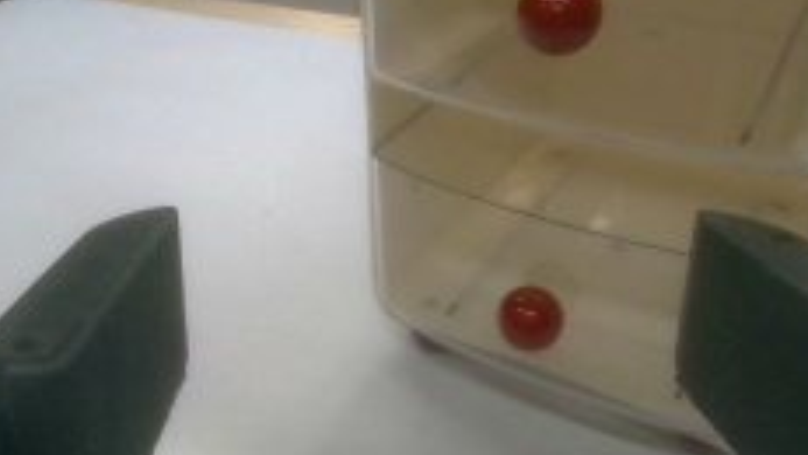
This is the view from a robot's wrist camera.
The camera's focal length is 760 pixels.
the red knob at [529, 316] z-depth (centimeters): 19.5
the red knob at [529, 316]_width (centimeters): 1.6
